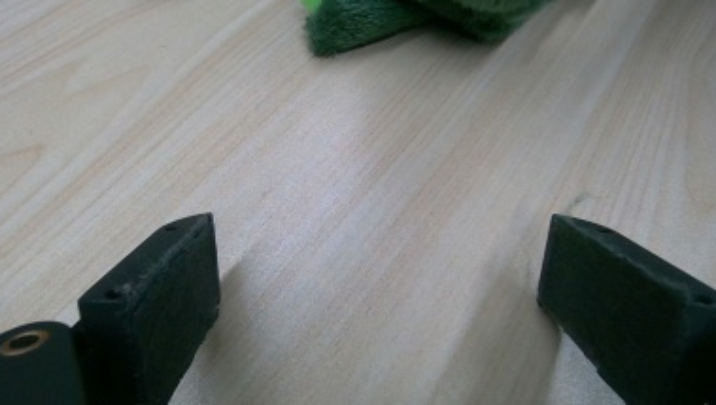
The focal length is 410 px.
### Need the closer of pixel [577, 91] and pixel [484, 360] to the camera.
pixel [484, 360]

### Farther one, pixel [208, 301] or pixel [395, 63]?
pixel [395, 63]

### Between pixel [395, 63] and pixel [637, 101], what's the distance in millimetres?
81

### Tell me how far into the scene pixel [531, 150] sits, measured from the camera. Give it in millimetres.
127

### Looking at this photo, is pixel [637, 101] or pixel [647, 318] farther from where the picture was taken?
pixel [637, 101]

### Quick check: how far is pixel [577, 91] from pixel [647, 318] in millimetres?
99

